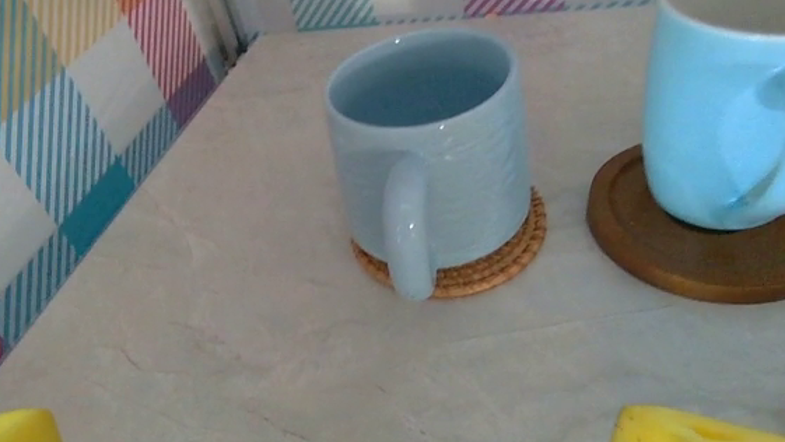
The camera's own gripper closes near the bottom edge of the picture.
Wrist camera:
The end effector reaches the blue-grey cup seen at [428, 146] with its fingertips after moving 4.1 cm right, 0.4 cm up and 15.1 cm forward.
